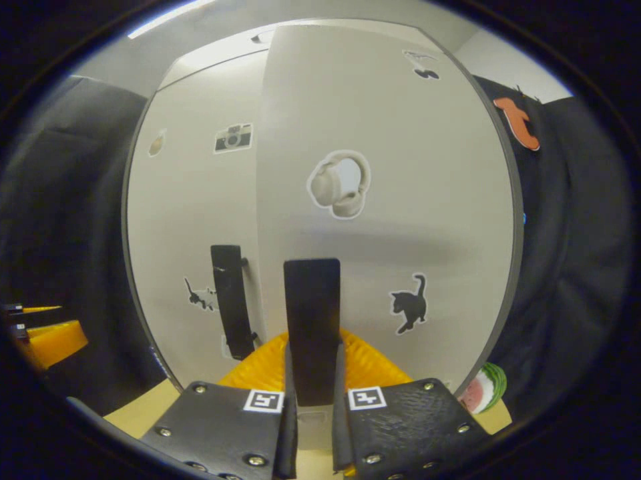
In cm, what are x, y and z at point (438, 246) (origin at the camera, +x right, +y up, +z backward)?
(9.2, -0.5, -14.9)

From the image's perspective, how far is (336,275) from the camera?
113 mm

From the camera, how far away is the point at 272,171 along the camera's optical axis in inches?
6.02

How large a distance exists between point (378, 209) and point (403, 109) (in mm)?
103

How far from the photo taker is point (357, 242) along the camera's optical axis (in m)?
0.153

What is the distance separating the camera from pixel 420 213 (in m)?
0.147

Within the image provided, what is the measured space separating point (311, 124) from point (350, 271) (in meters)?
0.133

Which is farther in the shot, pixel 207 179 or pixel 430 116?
pixel 207 179

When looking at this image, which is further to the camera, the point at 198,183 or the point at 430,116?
the point at 198,183

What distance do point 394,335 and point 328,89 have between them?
0.249 m

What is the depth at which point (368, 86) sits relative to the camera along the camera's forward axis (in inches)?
5.46

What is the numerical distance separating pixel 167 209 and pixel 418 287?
0.258 meters

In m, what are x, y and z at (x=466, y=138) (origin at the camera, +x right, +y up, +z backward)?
(0.129, 0.102, -0.136)

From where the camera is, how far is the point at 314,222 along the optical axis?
0.154 meters

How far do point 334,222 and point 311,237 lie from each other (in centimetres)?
2.1

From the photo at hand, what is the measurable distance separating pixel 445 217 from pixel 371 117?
106mm

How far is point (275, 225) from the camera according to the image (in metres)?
0.157

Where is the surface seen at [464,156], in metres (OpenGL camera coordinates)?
(0.122, 0.081, -0.138)

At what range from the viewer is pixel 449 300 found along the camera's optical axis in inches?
6.05

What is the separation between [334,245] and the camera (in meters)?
0.155
